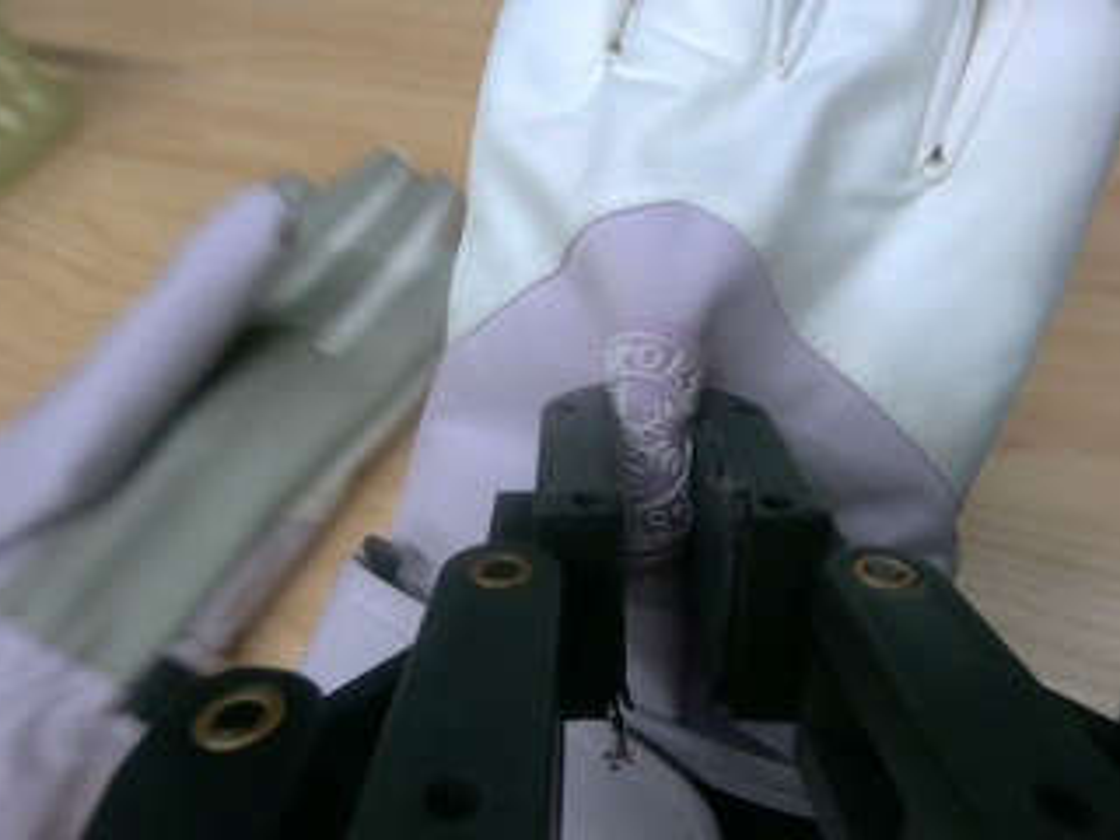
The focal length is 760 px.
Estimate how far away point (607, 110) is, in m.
0.114
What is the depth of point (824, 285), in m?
0.109
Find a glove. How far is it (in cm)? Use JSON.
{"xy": [113, 537], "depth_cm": 18.6}
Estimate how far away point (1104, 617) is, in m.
0.163
